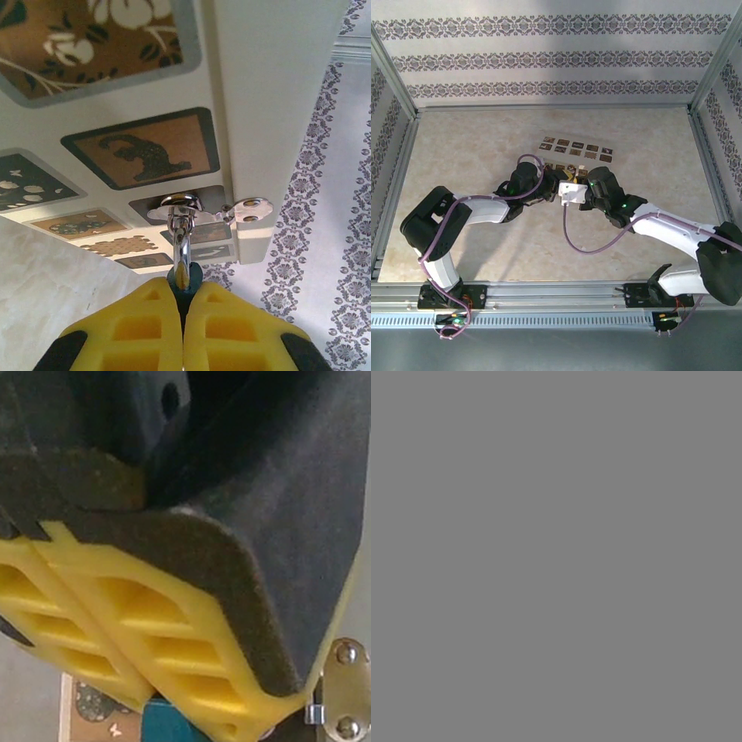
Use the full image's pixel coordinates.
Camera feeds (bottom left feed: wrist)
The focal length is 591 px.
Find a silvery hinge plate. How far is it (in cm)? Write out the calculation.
Location: (349, 693)
Opposite edges: (332, 738), (365, 650)
Span in the image = √((365 - 332)² + (738 - 650)²) = 94 px
Real span ≈ 2.0 cm
Distance = focal length · real span / span in the image = 591 · 2.0 / 94 = 12.6 cm
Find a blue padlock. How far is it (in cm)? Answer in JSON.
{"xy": [176, 738], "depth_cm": 9.9}
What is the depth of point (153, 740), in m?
0.101
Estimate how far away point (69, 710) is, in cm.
15.8
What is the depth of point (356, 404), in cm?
7.8
